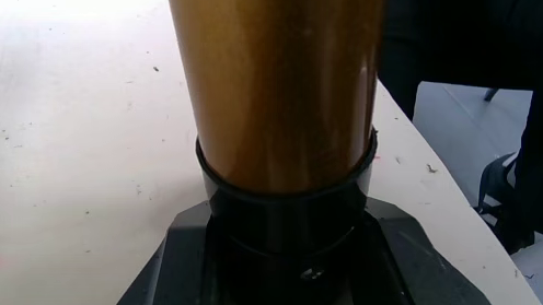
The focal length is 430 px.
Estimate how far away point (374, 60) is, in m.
0.06
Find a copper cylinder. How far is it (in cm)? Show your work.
Position in the image: (302, 72)
Endpoints: (180, 48), (378, 48)
Span in the image = 378 − 180 = 198 px
Physical span ≈ 2.7 cm
Distance = focal length × physical span / span in the image = 430 × 2.7 / 198 = 5.9 cm
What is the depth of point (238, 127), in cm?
6.0
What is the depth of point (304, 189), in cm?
6.5
